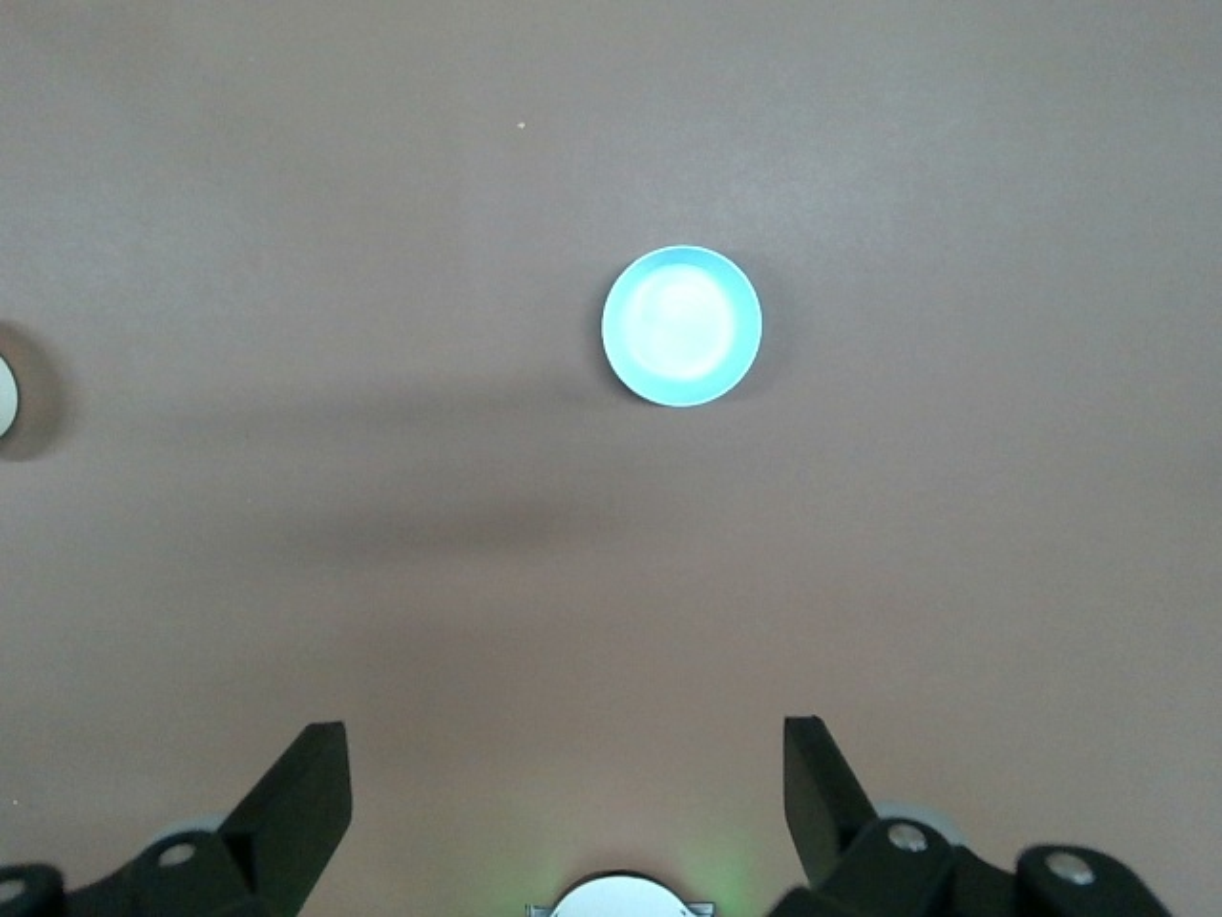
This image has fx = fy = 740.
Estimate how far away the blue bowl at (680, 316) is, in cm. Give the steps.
Actual size ≈ 12.1 cm
Edge pixels: (681, 247), (681, 405)
Size in the image = 405 - 247 = 158 px
Depth = focal length * actual size / size in the image = 740 * 12.1 / 158 = 56.7 cm
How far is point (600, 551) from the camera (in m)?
0.641
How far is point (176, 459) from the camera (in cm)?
63.3
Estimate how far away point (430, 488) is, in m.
0.632
